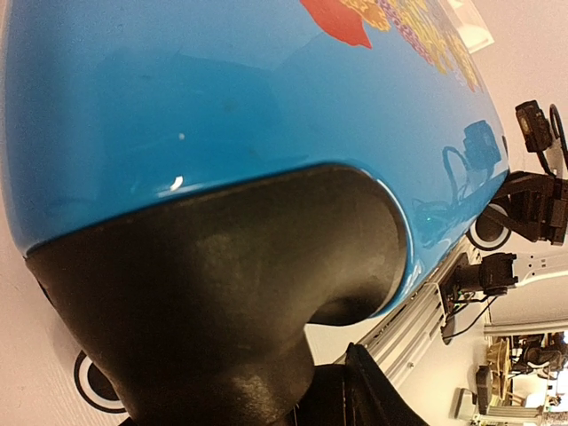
Input: Give the depth of the surface at (80, 414) relative to the camera. Reply in plain English.
Output: Maybe 172 millimeters.
Input: Give the depth of the surface at (303, 399) relative to the camera. Reply in plain English.
Output: Maybe 64 millimeters.
Input: Give the depth of the surface at (91, 414) relative to the camera. Reply in plain English.
Output: Maybe 178 millimeters.
Input: Give the depth of the surface at (351, 406) relative to the camera. Reply in plain English.
Output: Maybe 71 millimeters.
Input: Give the depth of the surface at (93, 282) relative to the camera. Reply in plain English.
Output: Maybe 49 millimeters.
